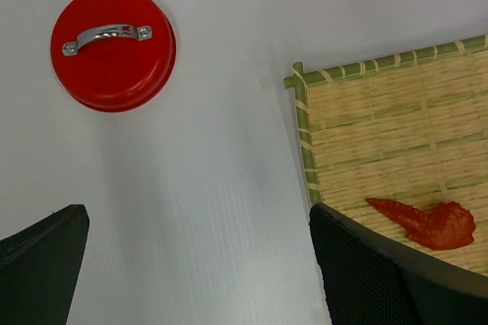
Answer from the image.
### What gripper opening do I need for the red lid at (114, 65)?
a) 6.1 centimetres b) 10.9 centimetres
b

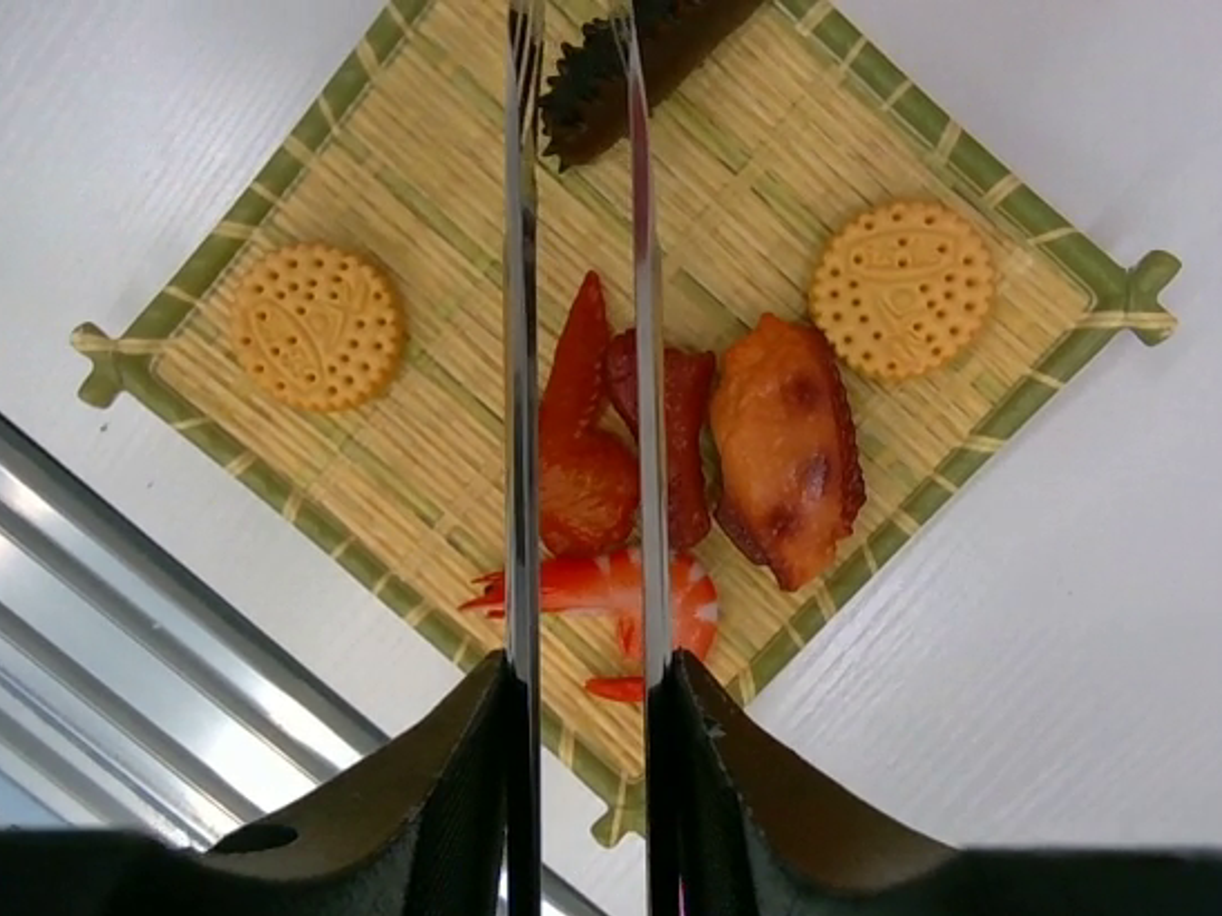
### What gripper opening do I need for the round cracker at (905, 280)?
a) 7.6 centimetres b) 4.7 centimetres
b

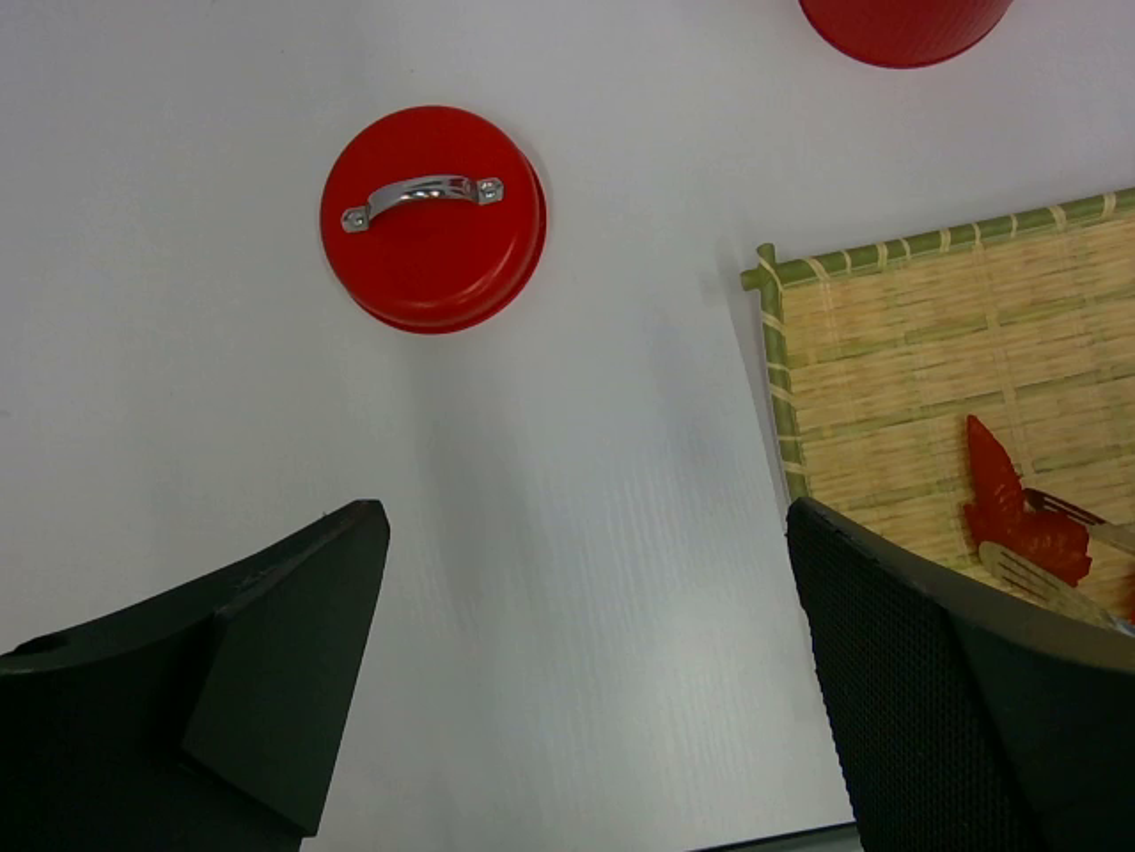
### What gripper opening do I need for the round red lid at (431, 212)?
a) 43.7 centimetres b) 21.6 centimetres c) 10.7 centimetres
c

